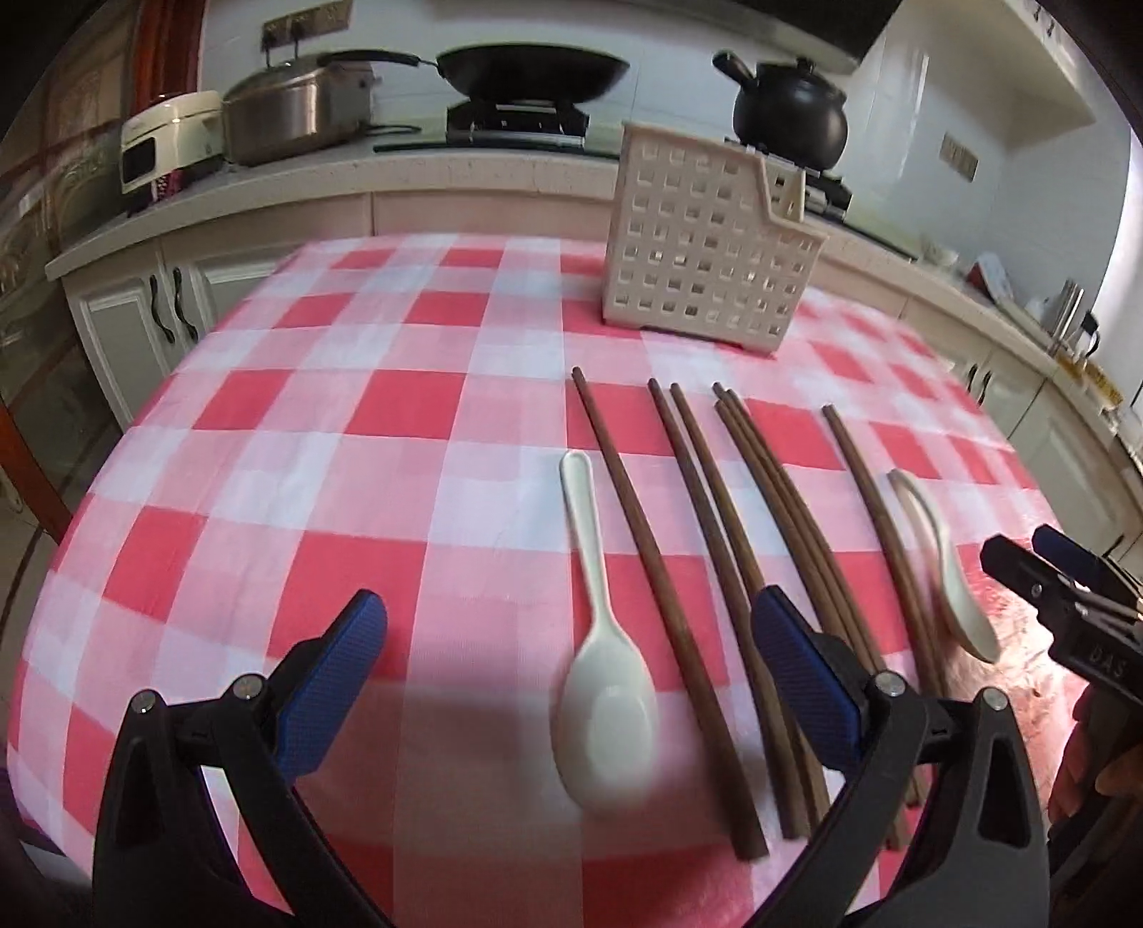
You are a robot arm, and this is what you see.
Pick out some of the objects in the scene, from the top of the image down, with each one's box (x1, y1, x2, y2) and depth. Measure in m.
gas stove: [446, 99, 589, 151]; 0.504 m
beige plastic basket: [603, 123, 827, 352]; 0.252 m
gas stove: [724, 136, 852, 222]; 0.549 m
brown wooden chopstick: [572, 367, 768, 861]; 0.109 m
brown wooden chopstick: [648, 378, 811, 839]; 0.099 m
brown wooden chopstick: [671, 383, 830, 829]; 0.110 m
brown wooden chopstick: [714, 384, 922, 849]; 0.160 m
white spoon: [554, 451, 659, 812]; 0.108 m

